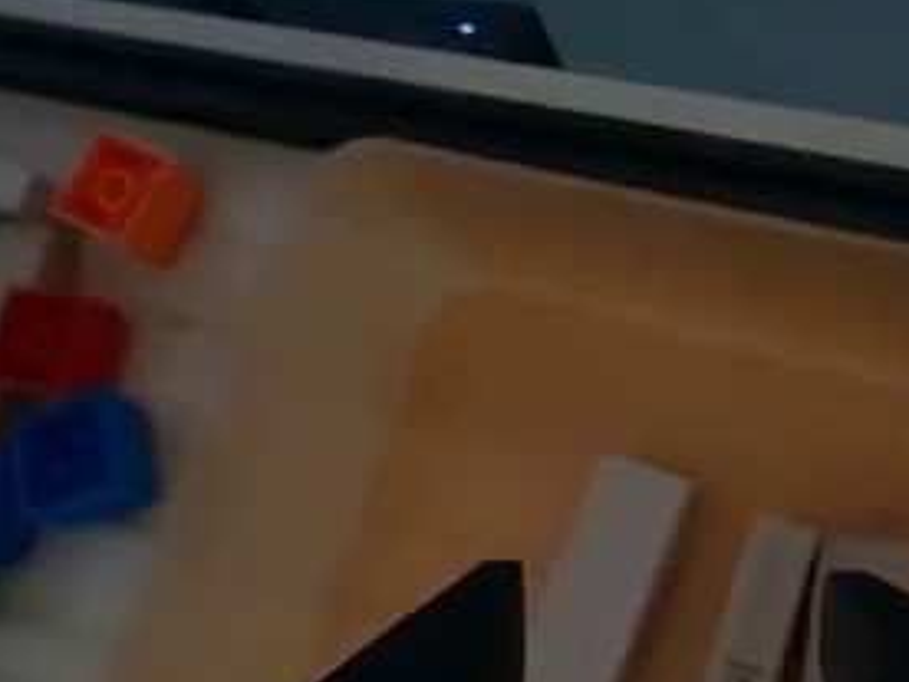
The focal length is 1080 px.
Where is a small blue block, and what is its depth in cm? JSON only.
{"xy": [80, 446], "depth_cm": 30.8}
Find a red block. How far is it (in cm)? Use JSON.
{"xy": [57, 347], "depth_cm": 32.2}
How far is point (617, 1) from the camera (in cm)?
131.0
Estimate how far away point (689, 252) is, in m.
0.256
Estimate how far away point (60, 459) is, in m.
0.311
